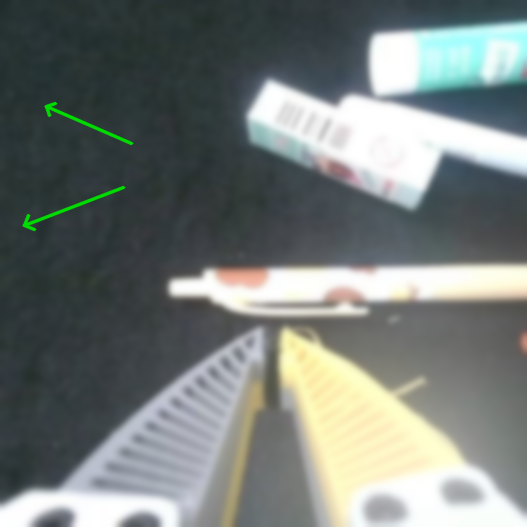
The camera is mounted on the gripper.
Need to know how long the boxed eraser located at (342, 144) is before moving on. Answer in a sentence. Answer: The longest measurement of the boxed eraser located at (342, 144) is around 62 mm.
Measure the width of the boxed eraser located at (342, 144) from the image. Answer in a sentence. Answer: In reality, the boxed eraser located at (342, 144) is 21 mm wide.
